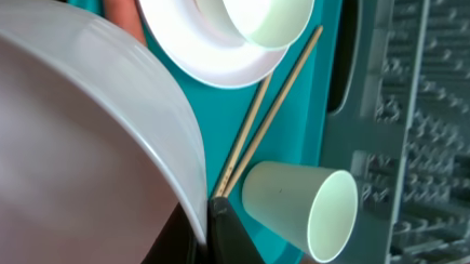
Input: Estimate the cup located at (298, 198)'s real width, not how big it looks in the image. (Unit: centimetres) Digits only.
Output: 6.9
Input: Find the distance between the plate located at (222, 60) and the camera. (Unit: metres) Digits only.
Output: 0.308
